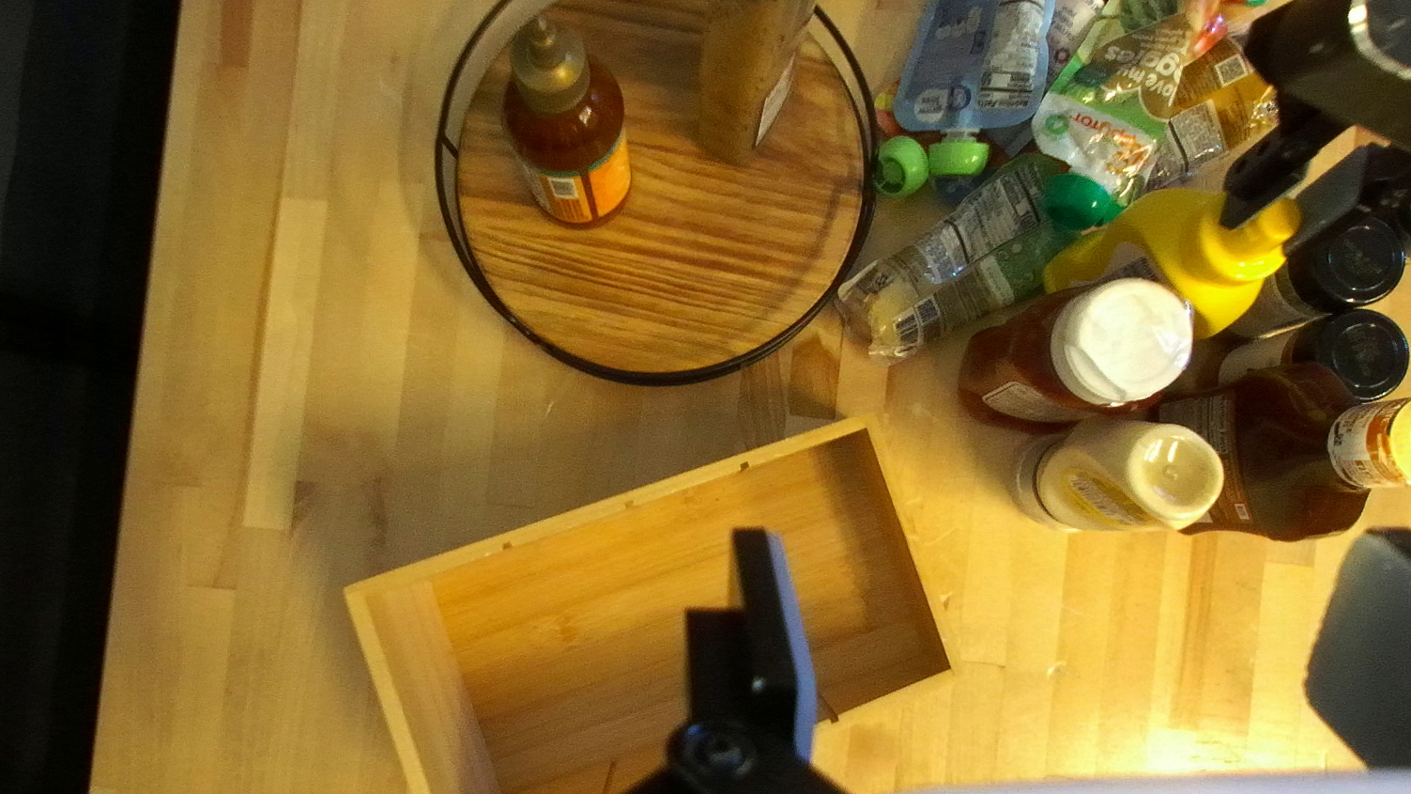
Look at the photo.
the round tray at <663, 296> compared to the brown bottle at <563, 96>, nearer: The brown bottle.
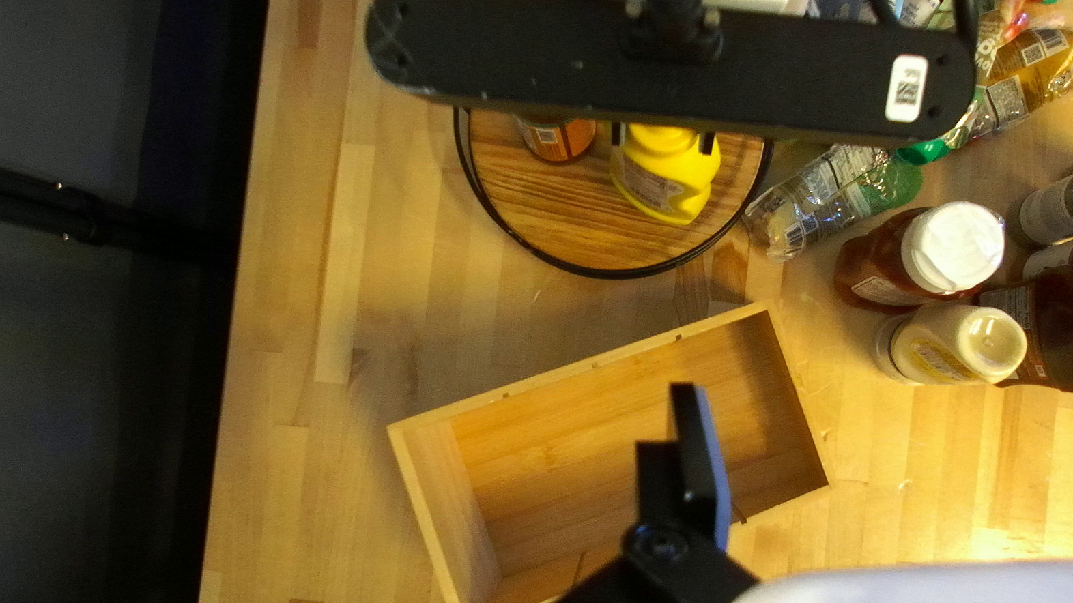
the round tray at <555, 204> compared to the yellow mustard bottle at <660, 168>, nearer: The yellow mustard bottle.
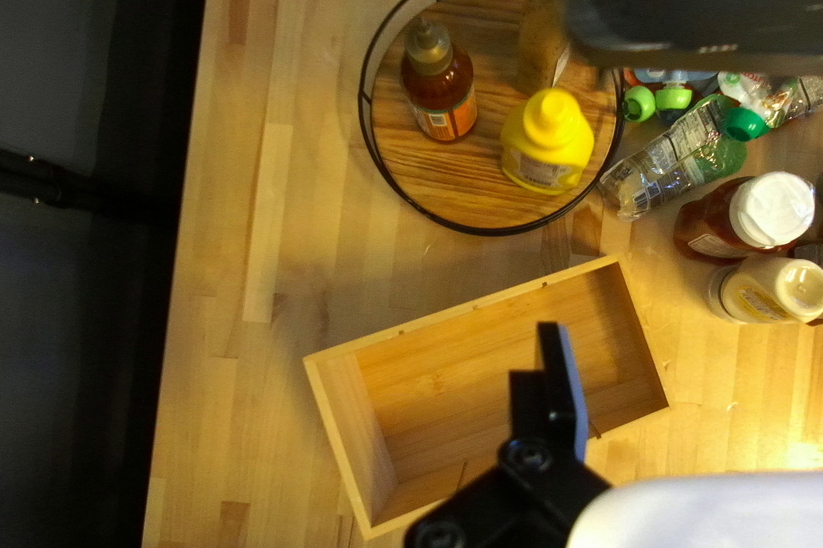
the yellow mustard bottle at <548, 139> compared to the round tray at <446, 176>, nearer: The yellow mustard bottle.
